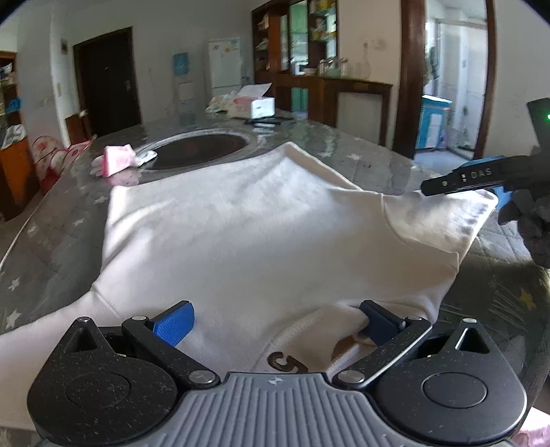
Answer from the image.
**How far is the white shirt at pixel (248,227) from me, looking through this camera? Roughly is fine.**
Approx. 0.23 meters.

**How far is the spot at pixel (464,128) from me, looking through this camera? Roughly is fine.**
Approx. 2.83 meters.

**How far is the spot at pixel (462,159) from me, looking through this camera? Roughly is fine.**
Approx. 2.55 meters.

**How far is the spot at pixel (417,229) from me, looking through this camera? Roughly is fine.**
Approx. 0.21 meters.

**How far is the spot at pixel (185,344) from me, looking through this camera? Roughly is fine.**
Approx. 0.13 meters.

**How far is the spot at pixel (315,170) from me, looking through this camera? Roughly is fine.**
Approx. 0.32 meters.

